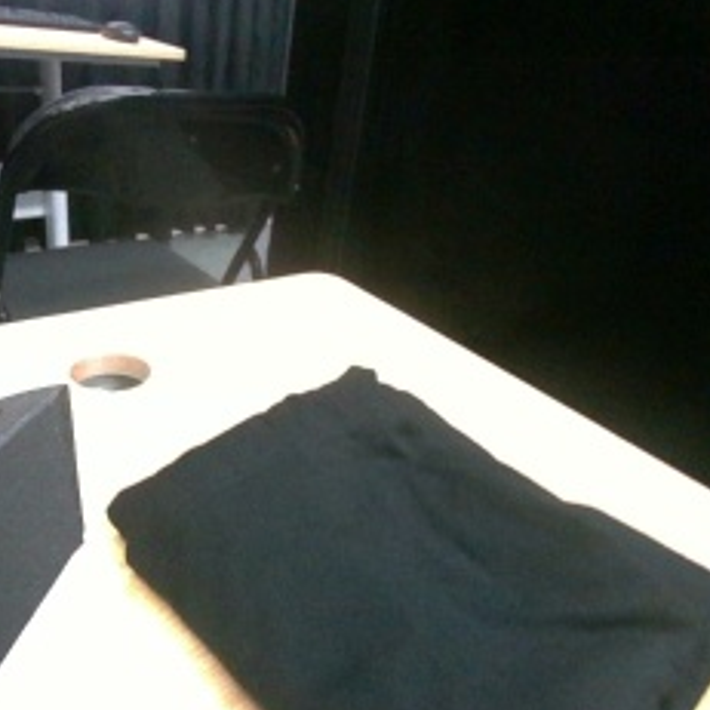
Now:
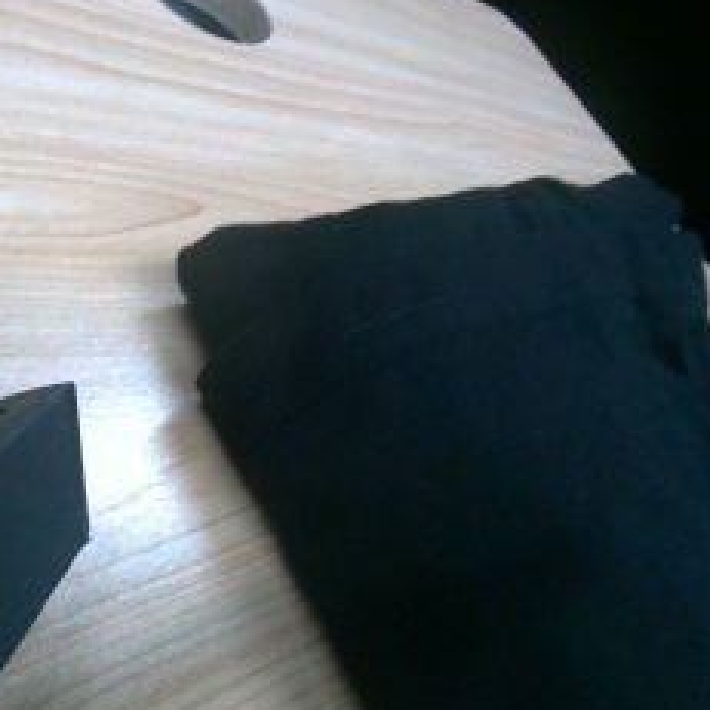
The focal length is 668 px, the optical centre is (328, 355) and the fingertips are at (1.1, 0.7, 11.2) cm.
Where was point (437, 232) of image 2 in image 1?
[216, 447]
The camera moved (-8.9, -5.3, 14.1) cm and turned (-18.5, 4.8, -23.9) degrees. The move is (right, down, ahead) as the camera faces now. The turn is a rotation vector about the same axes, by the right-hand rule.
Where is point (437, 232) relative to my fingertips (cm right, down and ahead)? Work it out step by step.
Same point in image 1: (216, 447)
Lens distortion: small
Corrected for the turn = (216, 447) rotated by (18.5, -4.8, 23.9) degrees = (173, 167)
Disparity in x = 173 - 437 = -264 px
Pixels from centre = 173 - 328 = -155 px
Depth = (focal length × move right - pixels from centre × move ahead) / disparity = (668 × (-8.9) - (-155) × 14.1) / (-264) = (-5945.2 - (-2185.5)) / (-264) = -3759.7 / (-264) = 14.2 cm
Right of the camera = (x - centre x) × depth / focal length = (437 - 328) × 14.2 / 668 = 2.3 cm
Down from the camera = (y - centre y) × depth / focal length = (232 - 355) × 14.2 / 668 = -2.6 cm
Offset = (right, down, depth) - fingertips = (2.3, -2.6, 14.2) - (1.1, 0.7, 11.2) = (1.2, -3.3, 3.0) cm
Would the fingertips close on that exact spot? no
